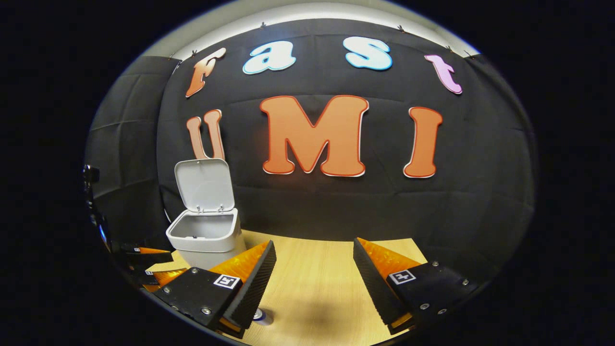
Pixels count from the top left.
What's the depth of the spot at pixel (264, 203) in this frame? Round it.
Answer:
59 cm
Tell me how far into the scene the spot at pixel (262, 146) sits, measured from the camera. Round it.
Answer:
52 cm
Tell me the distance between the spot at pixel (264, 203) and the spot at pixel (262, 146). Round it.
Answer:
25 cm
What depth does the camera see the spot at pixel (282, 82) at? Round it.
Answer:
43 cm
Guess how far the spot at pixel (339, 241) is from the lens. Round it.
Answer:
64 cm
